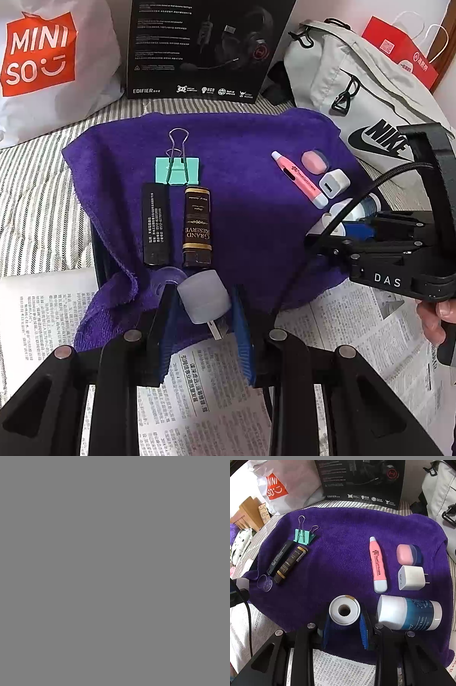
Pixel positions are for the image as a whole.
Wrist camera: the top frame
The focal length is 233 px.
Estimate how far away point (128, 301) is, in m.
0.145
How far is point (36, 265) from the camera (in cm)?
16.2
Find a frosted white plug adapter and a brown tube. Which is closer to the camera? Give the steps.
Frosted white plug adapter: pixel (205, 296), depth: about 11.1 cm
Brown tube: pixel (197, 230), depth: about 19.0 cm
Comparison: 11.1 < 19.0
Answer: frosted white plug adapter
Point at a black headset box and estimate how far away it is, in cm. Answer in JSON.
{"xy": [207, 33], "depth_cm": 22.1}
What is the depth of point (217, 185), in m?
0.230
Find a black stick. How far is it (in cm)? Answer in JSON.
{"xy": [155, 228], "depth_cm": 18.3}
